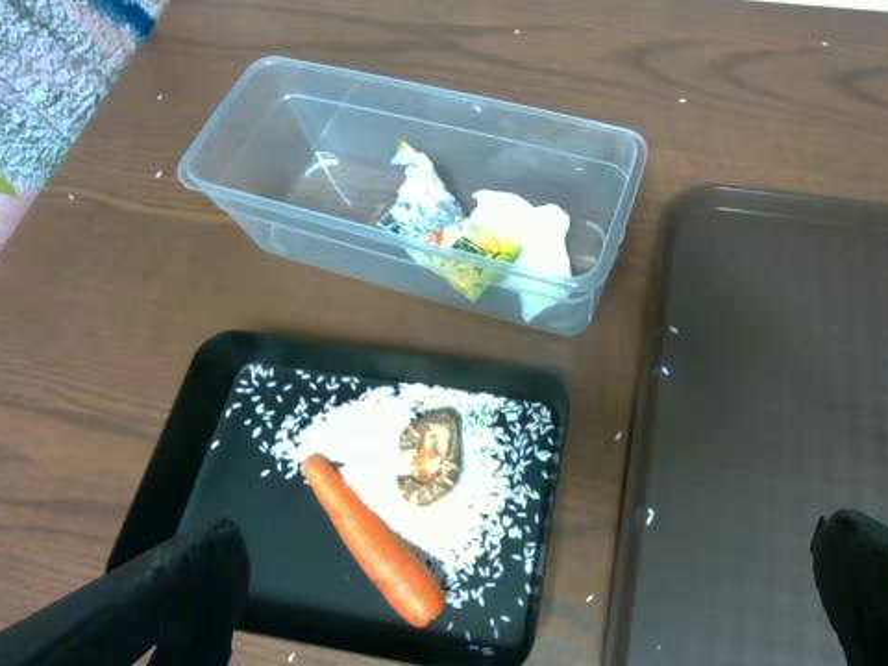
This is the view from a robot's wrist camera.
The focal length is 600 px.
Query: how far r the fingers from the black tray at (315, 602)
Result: 348 mm.
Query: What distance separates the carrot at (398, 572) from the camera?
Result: 365 mm.
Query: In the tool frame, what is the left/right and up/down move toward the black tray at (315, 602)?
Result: Left 138 mm; down 252 mm.
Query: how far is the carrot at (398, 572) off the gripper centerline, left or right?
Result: Left 81 mm.
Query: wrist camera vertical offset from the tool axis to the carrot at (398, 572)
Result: Down 219 mm.
